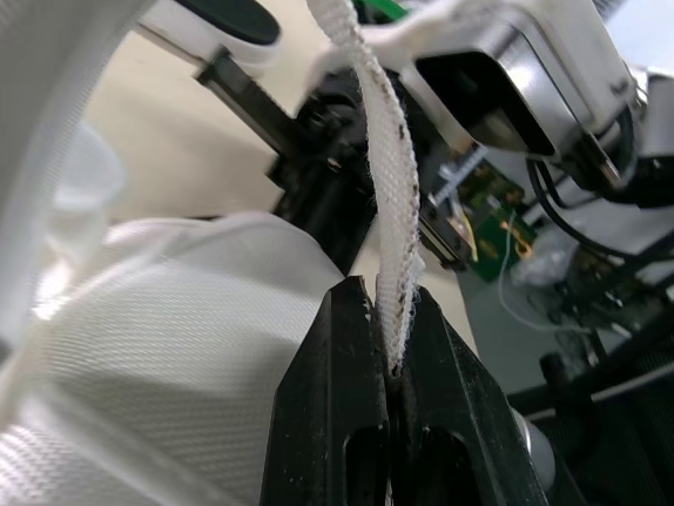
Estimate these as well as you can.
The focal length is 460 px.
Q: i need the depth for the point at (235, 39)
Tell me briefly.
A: Around 11.1 inches.
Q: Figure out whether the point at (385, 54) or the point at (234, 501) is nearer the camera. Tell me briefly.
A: The closer one is the point at (234, 501).
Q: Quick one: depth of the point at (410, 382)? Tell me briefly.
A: The point at (410, 382) sits about 2.5 inches away.
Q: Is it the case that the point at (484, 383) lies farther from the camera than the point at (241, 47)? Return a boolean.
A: false
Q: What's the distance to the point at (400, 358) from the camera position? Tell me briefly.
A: Close to 2.7 inches.
